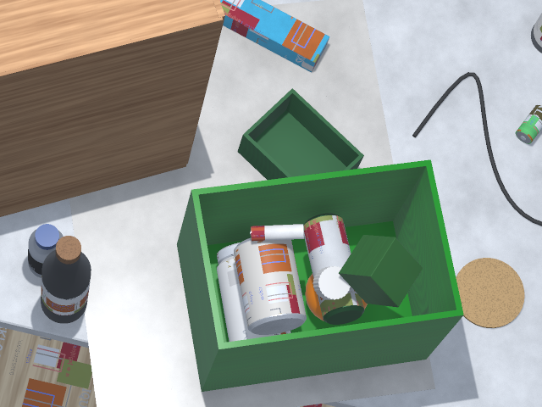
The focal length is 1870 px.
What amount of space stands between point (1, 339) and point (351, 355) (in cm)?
90.8

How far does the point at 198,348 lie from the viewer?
236.7 cm

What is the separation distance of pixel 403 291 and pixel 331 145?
31.6cm

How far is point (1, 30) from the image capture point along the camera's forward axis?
2.007 metres

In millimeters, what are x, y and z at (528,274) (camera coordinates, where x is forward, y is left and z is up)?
(2505, -346, -95)

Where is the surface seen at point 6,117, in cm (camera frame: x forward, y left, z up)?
(210.9, 29.9, 9.7)

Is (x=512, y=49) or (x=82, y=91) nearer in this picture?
(x=82, y=91)

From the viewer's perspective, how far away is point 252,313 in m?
2.291

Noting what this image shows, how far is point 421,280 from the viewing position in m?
2.391

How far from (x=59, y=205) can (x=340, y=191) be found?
0.383 m

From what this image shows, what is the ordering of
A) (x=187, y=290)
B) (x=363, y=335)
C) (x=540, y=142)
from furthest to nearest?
(x=540, y=142), (x=187, y=290), (x=363, y=335)

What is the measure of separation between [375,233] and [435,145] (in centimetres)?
15.7

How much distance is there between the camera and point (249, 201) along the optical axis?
2.308 metres

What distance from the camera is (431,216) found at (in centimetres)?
230.3

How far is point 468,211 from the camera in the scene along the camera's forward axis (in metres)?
2.523

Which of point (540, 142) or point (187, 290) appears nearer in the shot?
point (187, 290)

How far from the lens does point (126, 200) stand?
2465 mm
